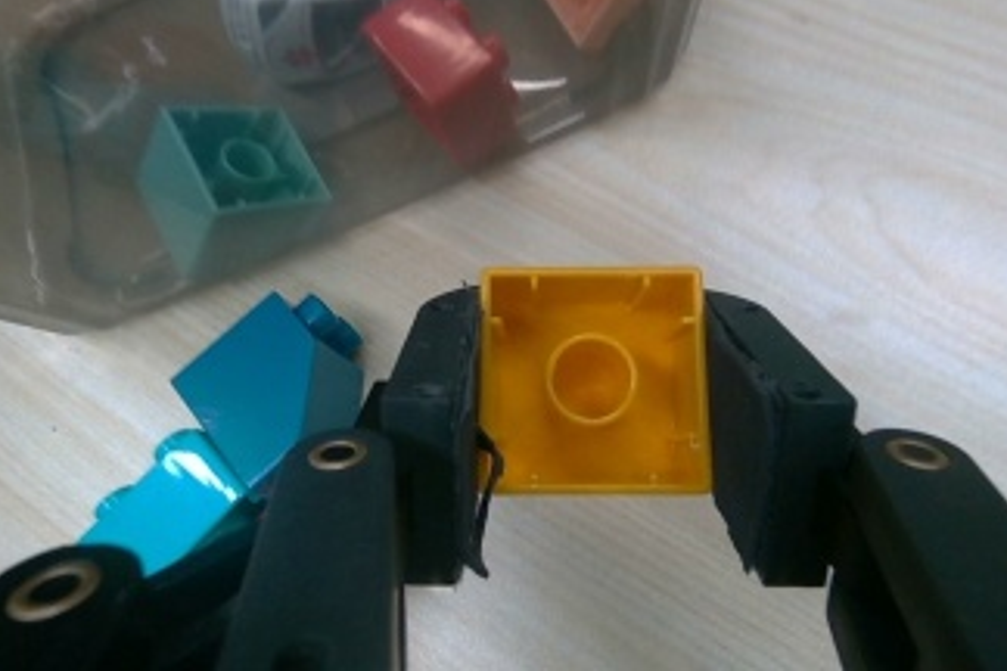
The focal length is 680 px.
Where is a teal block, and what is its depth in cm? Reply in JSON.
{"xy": [231, 184], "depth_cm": 16.2}
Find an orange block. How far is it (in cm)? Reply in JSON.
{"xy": [592, 333], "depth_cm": 9.5}
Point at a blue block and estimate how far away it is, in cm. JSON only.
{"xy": [268, 386], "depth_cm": 14.0}
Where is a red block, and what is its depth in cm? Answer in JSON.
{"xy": [446, 66], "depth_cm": 15.0}
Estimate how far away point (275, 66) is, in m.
0.177
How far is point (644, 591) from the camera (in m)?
0.147
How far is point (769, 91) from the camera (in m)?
0.185
